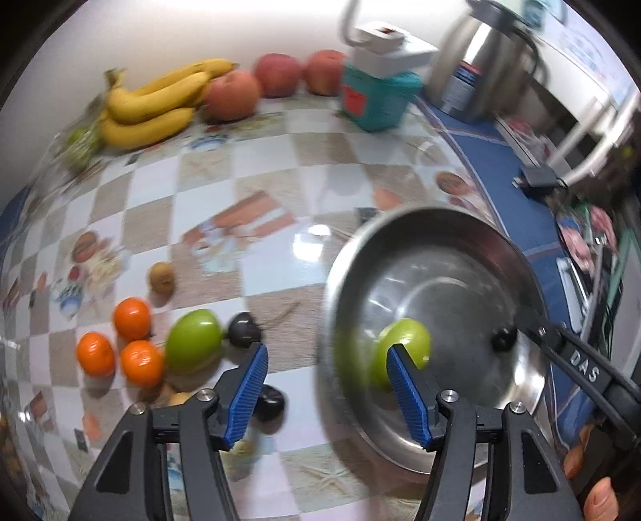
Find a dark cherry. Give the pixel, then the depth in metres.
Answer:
(243,328), 0.160 metres

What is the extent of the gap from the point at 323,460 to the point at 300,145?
11.99 inches

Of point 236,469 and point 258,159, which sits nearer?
point 236,469

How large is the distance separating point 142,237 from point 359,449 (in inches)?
10.69

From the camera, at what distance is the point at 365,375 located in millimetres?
175

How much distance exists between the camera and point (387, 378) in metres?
0.153

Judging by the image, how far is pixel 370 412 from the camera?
0.520ft

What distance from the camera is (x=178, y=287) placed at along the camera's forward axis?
0.182 metres

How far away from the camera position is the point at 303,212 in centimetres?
21.5

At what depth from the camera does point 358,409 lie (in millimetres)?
150

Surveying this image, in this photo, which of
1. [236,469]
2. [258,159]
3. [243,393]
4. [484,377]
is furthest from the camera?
[258,159]

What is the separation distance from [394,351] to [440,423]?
0.045 metres

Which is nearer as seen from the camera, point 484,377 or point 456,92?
point 484,377

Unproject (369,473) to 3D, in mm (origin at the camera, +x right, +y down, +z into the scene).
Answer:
(35, 151, 149)

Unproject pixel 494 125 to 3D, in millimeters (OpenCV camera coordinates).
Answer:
(371, -343, 360)

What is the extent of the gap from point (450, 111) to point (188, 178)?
17.22 inches

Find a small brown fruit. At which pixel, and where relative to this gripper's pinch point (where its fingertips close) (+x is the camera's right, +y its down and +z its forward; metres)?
(161, 277), offset (-0.127, -0.039, 0.031)

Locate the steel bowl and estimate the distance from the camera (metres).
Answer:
(441, 215), 0.201 metres

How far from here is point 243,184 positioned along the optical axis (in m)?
0.220

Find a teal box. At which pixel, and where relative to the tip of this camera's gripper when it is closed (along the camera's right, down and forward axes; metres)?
(379, 102), offset (0.064, -0.245, 0.096)

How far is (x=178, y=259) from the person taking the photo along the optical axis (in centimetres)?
19.0

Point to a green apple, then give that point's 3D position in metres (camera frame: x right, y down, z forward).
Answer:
(415,336), at (0.061, 0.037, 0.155)
